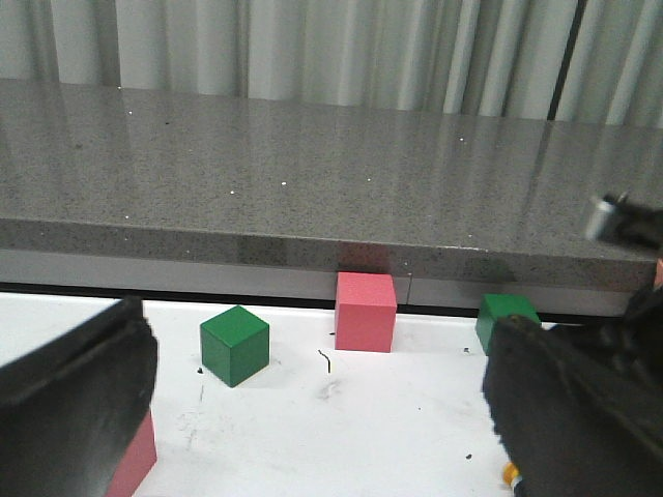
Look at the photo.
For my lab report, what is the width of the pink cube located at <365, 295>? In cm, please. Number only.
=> 6.0
